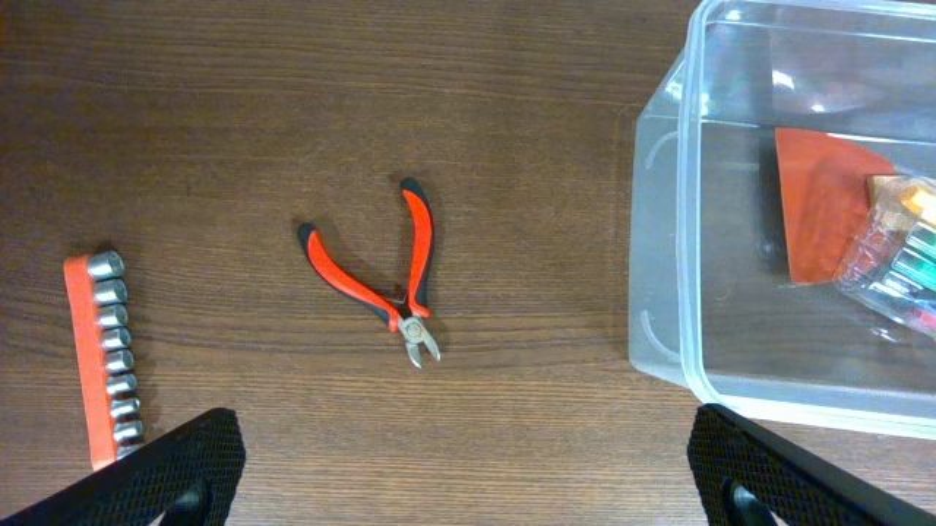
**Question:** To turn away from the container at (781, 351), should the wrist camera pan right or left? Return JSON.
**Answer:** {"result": "left"}

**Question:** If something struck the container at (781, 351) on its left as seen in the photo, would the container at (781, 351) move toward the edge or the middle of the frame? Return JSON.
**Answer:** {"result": "the edge"}

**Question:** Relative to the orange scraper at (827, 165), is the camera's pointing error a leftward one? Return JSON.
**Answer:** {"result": "yes"}

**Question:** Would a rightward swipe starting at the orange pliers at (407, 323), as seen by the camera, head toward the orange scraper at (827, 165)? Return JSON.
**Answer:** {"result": "yes"}

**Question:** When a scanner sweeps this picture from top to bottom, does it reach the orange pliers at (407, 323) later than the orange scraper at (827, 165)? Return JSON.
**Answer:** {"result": "yes"}

